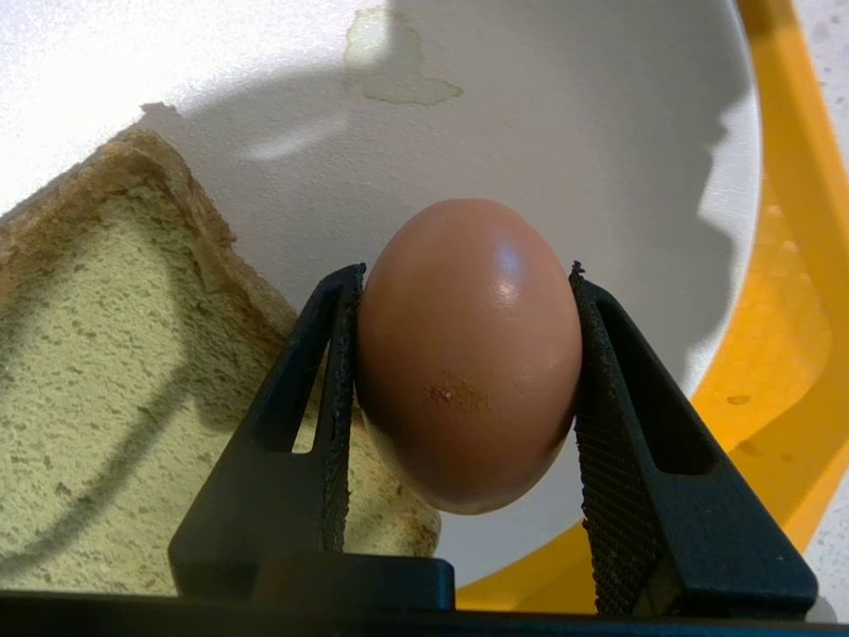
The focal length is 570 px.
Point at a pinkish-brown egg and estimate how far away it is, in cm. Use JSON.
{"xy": [469, 355], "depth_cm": 9.0}
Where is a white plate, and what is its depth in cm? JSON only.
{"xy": [547, 115], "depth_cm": 11.3}
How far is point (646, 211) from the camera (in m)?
0.13
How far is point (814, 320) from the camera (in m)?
0.18
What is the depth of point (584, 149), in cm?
11.8
